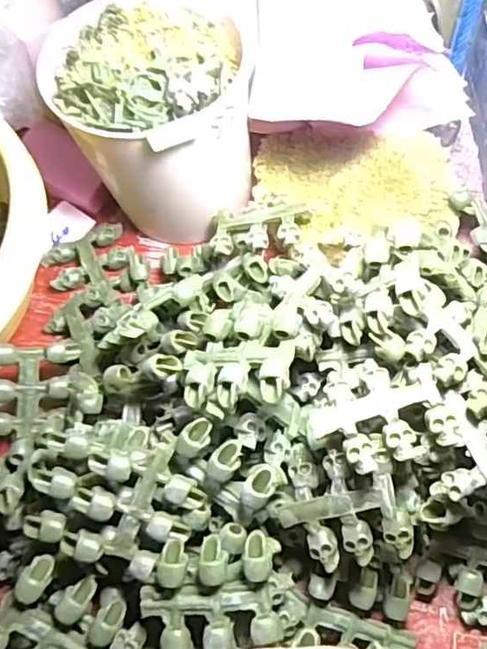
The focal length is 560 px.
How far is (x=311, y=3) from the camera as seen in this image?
364 mm

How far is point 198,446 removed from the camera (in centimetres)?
27.3

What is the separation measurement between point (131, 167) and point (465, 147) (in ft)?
0.846

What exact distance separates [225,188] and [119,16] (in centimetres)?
11.5

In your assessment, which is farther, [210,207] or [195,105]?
[210,207]

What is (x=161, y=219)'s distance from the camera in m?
0.397

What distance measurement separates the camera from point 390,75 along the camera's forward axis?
32.4 centimetres

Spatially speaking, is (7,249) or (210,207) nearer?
(7,249)

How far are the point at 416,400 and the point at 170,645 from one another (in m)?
0.157

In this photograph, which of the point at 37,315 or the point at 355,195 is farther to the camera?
the point at 37,315

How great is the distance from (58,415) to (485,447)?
241 millimetres

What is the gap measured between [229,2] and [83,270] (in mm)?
198

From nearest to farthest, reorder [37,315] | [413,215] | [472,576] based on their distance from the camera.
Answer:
[472,576]
[413,215]
[37,315]

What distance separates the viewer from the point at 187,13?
1.112ft

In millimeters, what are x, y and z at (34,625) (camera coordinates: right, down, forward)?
(-99, 145, 282)

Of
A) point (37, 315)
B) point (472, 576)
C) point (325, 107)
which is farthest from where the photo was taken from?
point (37, 315)

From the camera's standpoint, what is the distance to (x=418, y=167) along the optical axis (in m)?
0.373

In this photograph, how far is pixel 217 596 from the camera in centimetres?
26.5

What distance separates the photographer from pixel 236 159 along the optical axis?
365 millimetres

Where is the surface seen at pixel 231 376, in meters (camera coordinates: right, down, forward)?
(-0.004, 0.024, 0.265)

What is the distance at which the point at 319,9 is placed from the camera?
0.364 meters

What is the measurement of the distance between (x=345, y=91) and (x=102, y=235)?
192mm

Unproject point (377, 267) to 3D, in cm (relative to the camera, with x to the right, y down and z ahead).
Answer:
(7.2, -3.1, 29.0)
